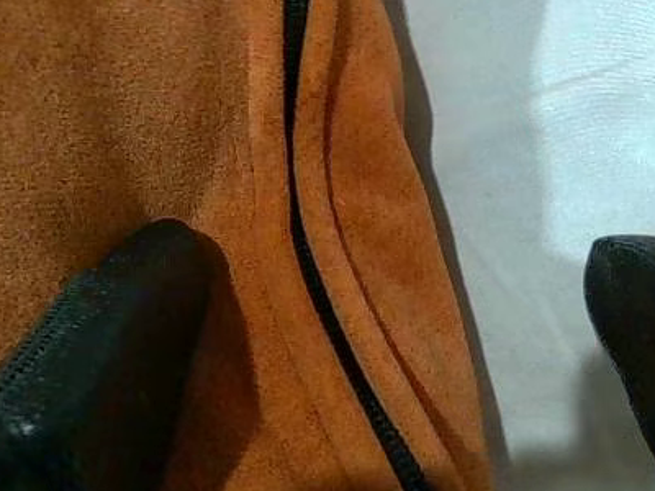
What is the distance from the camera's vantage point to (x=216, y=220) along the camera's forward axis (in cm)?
10.4

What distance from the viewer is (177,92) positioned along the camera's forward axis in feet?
0.33

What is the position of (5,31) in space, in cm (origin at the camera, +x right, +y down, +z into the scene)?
(-4.4, -3.0, 9.2)

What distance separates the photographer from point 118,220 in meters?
0.10

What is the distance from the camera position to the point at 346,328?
99 mm

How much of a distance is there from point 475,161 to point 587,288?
0.116 feet

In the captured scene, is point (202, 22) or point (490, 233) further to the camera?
point (490, 233)

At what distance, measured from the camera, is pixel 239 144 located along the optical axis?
0.341 feet

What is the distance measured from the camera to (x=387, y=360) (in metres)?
0.10

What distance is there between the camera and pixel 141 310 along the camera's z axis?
7.8 cm

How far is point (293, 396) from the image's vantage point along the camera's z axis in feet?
0.34

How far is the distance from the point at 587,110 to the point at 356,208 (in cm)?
5.5

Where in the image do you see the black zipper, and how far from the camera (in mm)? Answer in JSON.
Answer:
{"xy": [318, 290], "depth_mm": 102}

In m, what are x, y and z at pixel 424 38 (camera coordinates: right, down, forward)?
(0.021, -0.044, 0.137)

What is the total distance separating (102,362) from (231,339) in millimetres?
35

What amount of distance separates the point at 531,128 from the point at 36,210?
92 mm

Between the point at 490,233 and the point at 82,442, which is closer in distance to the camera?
the point at 82,442

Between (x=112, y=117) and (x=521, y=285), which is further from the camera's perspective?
(x=521, y=285)
